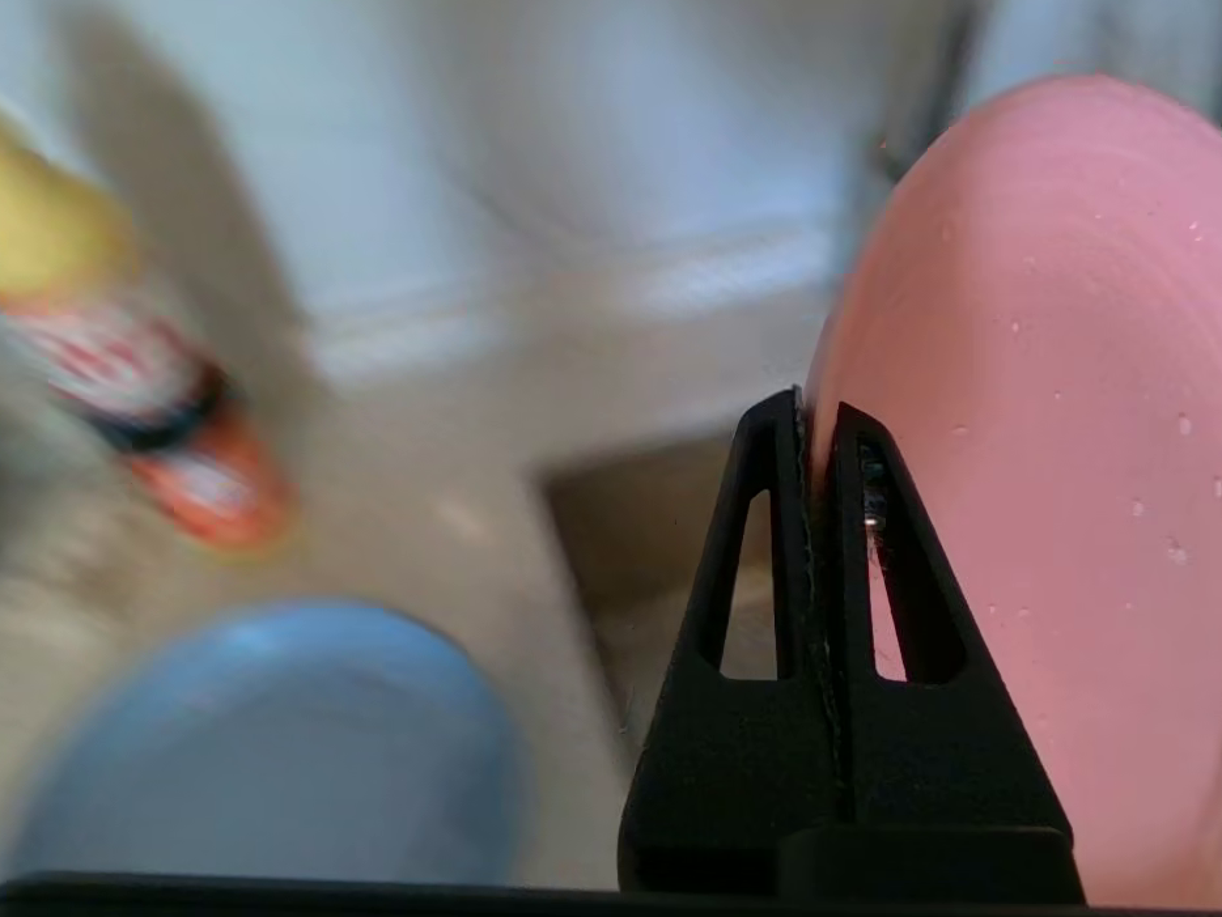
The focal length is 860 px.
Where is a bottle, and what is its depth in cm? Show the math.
Location: (41, 250)
Edge pixels: (42, 371), (157, 270)
Size in the image = sqrt((157 - 42)^2 + (371 - 270)^2) = 153 px
True size ≈ 5.5 cm
Depth = focal length * true size / size in the image = 860 * 5.5 / 153 = 30.9 cm
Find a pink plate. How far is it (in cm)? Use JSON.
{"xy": [1093, 344], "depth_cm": 20.1}
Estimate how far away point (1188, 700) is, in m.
0.210
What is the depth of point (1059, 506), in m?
0.200
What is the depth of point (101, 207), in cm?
30.7
